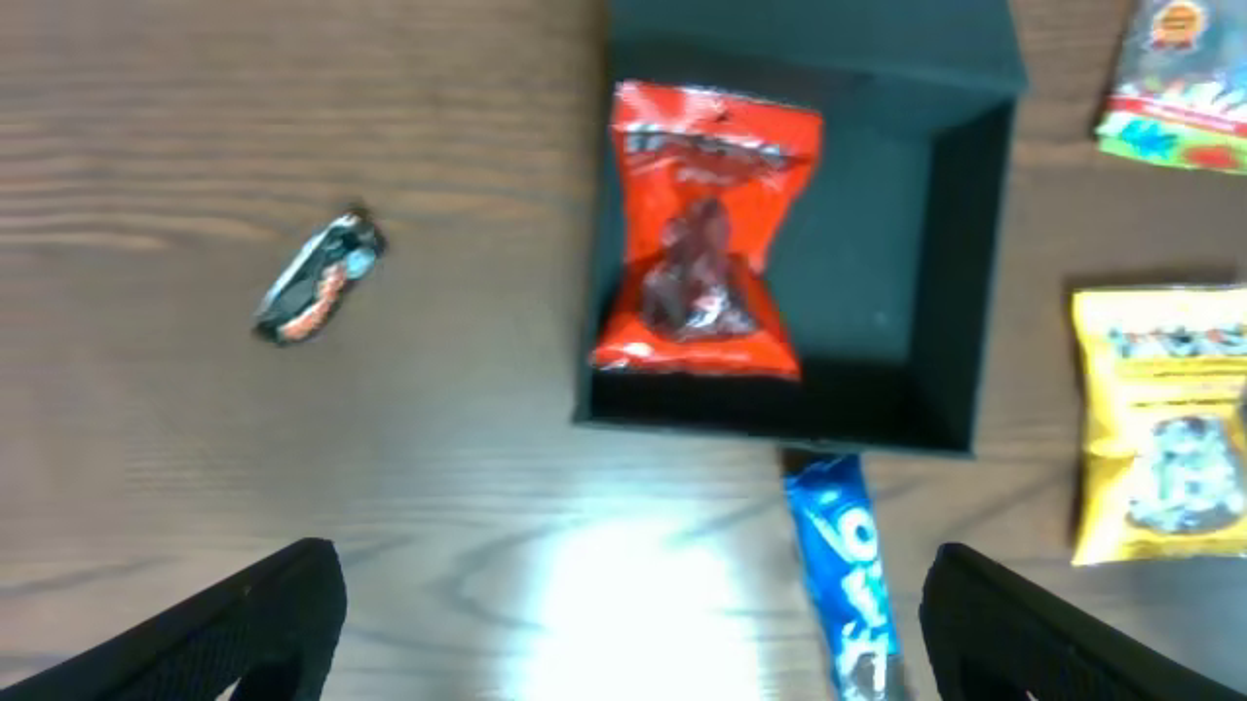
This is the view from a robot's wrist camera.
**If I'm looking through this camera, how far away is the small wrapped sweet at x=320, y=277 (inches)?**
Roughly 13 inches.

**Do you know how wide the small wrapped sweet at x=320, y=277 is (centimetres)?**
Maybe 4 centimetres.

